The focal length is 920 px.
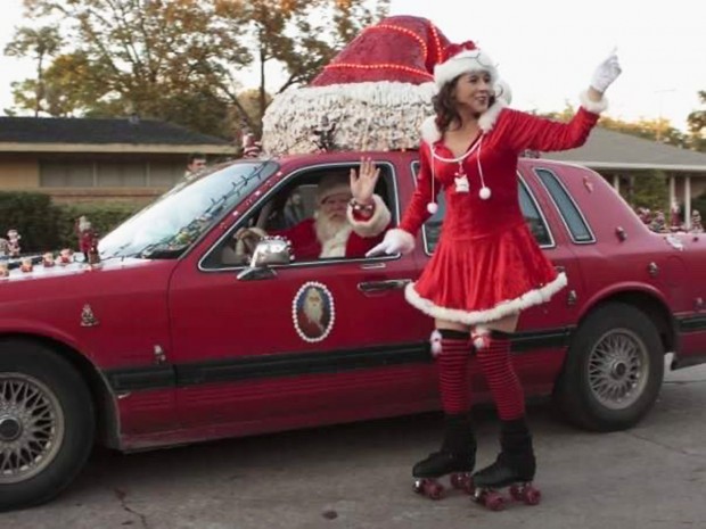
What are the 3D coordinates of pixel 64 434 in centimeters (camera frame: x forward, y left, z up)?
(416, 130, -76)

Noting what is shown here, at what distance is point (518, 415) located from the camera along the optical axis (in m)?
4.25

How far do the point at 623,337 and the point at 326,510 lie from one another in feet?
7.42

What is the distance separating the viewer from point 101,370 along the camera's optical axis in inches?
164

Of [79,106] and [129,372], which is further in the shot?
[79,106]

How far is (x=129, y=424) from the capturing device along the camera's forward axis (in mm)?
4246

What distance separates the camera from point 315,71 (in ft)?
99.7

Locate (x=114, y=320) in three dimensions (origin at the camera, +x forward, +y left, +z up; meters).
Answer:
(4.17, 1.08, -0.25)

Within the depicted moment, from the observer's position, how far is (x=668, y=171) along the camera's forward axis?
29.9 metres

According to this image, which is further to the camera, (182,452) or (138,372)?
(182,452)

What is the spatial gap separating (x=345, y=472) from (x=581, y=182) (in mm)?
2306

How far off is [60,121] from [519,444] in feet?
83.0

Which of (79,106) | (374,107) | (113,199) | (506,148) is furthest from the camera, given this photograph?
(79,106)

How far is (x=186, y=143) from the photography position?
26125mm

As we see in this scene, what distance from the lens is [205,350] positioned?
14.2ft

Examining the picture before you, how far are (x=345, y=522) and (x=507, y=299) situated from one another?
1224mm

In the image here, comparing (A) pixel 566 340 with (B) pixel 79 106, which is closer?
(A) pixel 566 340

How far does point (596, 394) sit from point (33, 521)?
3.18m

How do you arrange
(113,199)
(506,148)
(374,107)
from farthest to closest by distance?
(113,199), (374,107), (506,148)

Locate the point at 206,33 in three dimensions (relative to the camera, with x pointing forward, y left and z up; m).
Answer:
(30.38, 4.82, 7.61)

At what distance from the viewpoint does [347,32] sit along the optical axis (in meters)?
30.3

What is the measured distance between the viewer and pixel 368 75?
17.9 ft

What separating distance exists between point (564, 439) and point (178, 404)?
93.8 inches
